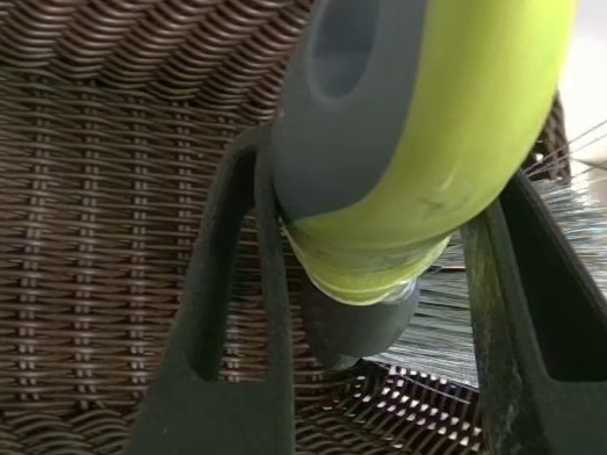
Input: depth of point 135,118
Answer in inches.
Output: 12.0
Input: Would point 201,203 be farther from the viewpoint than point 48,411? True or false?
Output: True
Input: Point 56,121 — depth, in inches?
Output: 11.2
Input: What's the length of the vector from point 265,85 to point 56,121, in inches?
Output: 3.4
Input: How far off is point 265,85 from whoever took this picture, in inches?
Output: 12.3
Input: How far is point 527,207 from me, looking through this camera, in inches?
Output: 4.0
